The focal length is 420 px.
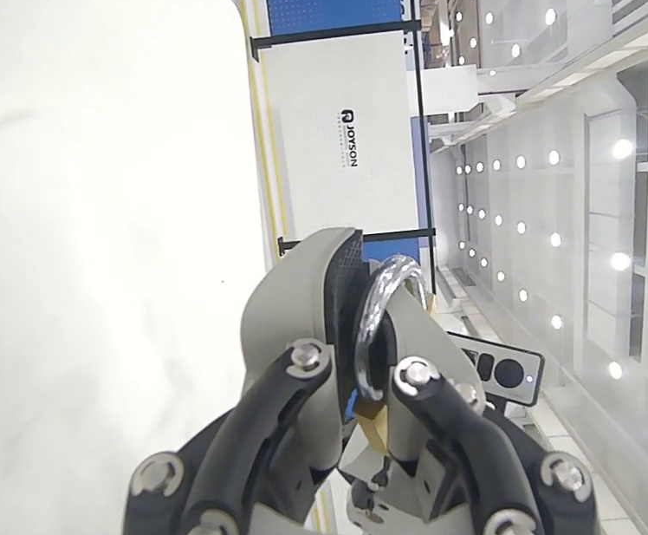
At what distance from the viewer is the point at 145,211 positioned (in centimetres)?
30.3

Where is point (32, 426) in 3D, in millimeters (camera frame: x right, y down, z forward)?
(-135, 73, 199)

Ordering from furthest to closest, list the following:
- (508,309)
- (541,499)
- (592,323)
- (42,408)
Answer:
1. (508,309)
2. (592,323)
3. (42,408)
4. (541,499)

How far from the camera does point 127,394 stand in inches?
10.70

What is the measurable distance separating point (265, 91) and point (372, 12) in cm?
87.6

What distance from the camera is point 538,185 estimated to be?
6189 mm

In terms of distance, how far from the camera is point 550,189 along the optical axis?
592.8 cm

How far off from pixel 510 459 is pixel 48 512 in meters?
0.229

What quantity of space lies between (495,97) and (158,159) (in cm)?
669.9

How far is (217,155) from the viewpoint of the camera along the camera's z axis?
1.424ft

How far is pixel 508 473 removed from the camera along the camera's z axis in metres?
0.066

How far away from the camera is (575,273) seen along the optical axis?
552.1 cm

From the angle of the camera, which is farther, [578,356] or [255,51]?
[578,356]

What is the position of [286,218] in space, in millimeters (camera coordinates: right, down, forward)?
(-275, -368, 3146)

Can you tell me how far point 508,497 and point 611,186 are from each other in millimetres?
5946

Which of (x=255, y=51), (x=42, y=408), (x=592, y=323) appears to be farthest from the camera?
(x=592, y=323)

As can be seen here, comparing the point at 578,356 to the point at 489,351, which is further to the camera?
the point at 578,356

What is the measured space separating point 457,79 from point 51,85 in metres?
6.411

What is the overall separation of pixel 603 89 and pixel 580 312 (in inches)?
115.94

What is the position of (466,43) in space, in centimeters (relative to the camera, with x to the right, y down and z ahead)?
(241.3, -381.5, 680.5)

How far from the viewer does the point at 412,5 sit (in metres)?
2.612

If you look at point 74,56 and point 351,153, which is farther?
point 351,153

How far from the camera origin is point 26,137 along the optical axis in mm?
204
